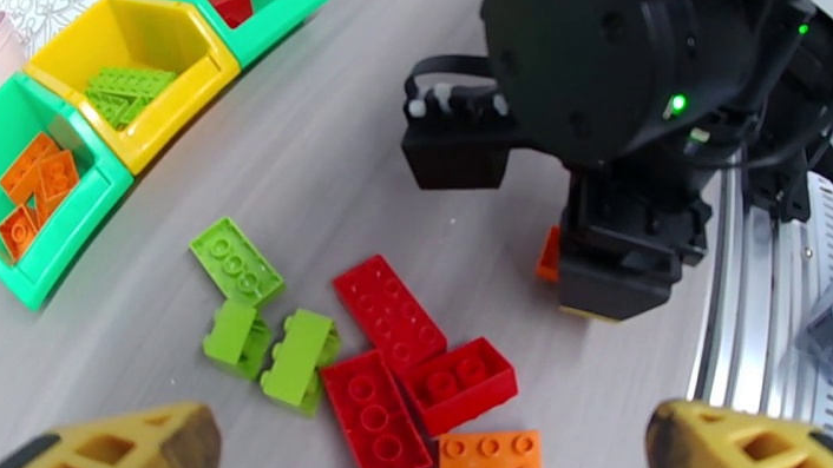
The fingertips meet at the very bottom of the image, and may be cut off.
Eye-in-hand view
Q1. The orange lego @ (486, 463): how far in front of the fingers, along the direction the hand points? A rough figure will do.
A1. About 7 centimeters

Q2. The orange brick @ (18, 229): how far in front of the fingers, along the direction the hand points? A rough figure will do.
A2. About 17 centimeters

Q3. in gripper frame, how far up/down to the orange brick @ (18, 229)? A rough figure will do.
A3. Down 6 centimeters

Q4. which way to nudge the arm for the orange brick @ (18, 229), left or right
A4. Left

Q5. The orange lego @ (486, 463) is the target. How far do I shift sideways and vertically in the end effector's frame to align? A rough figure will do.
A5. Right 3 centimeters / down 12 centimeters

